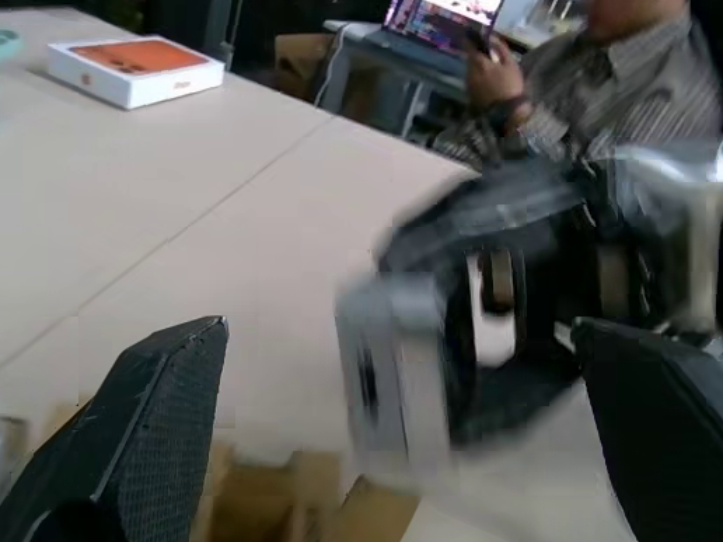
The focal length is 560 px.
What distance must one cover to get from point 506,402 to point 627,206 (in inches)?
2.35

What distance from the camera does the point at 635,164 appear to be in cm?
14.6

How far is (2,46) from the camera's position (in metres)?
0.452

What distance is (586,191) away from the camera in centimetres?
14.3

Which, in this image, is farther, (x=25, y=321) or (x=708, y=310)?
(x=25, y=321)

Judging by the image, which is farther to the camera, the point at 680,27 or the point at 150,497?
the point at 680,27

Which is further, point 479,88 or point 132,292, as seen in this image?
point 479,88

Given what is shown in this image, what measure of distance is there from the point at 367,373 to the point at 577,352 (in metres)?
0.039

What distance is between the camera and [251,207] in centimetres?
43.6

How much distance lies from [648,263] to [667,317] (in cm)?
1.5

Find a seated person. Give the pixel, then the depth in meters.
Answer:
[628, 84], 0.975 meters

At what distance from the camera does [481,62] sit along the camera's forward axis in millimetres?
989

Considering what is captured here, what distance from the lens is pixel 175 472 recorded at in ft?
0.241

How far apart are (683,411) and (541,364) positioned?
7.7 centimetres

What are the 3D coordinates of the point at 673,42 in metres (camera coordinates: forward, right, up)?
(0.984, 0.540, 0.396)

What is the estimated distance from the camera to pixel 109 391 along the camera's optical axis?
6.8 centimetres

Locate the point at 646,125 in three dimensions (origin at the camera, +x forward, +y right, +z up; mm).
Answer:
(925, 467, 238)

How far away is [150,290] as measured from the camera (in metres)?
0.313
